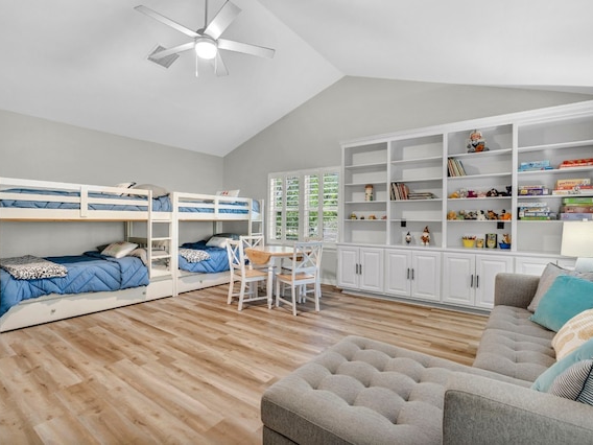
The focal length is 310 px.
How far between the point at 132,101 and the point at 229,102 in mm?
1492

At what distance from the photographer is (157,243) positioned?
5.37m

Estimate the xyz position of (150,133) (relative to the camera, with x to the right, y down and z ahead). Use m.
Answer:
(-2.59, -1.58, 5.49)

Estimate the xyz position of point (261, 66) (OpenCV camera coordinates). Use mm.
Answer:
(-523, -2316, 4633)

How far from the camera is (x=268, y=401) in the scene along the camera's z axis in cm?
136

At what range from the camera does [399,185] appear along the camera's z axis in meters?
4.72

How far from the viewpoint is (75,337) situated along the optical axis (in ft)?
10.1

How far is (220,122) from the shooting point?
583 centimetres

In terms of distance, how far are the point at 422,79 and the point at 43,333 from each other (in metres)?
5.68

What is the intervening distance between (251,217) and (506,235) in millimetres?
4074

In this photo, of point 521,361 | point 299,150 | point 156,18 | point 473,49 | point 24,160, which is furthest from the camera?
point 299,150

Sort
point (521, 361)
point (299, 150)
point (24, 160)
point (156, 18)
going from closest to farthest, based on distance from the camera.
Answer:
point (521, 361) → point (156, 18) → point (24, 160) → point (299, 150)

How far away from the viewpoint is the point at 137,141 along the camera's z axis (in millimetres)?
5534

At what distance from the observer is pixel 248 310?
405cm

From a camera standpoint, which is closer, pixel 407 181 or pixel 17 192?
pixel 17 192

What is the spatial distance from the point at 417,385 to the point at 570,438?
0.65 meters

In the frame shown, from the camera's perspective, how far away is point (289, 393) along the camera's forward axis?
4.49 ft

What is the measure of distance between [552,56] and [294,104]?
152 inches

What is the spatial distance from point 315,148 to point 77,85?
3709 mm

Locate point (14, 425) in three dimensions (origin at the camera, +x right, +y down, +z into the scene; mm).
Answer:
(-1667, 1197, 1808)

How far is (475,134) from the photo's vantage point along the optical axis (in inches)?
164

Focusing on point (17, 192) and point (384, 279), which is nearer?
point (17, 192)
